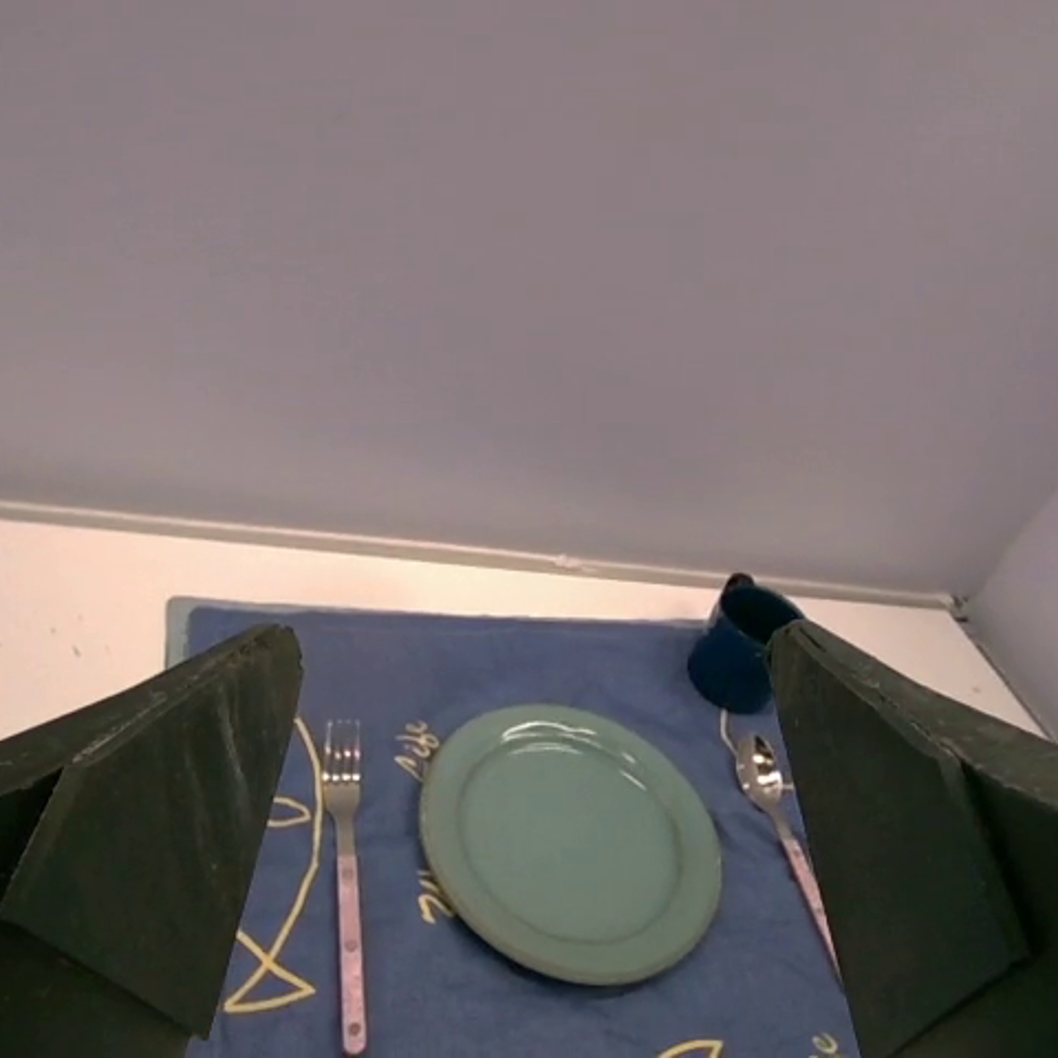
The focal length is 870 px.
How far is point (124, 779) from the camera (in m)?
0.093
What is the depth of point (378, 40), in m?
0.550
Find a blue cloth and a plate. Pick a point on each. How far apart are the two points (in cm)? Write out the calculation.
Blue cloth: at (754, 992), depth ≈ 56.2 cm
Plate: at (569, 838), depth ≈ 60.3 cm
Offset across the image ≈ 15.0 cm
Depth offset = 60.3 − 56.2 = 4.1 cm
Straight-line distance = √(offset across the image² + depth offset²) = √(15.0² + 4.1²) = 15.6 cm
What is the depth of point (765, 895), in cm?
62.2
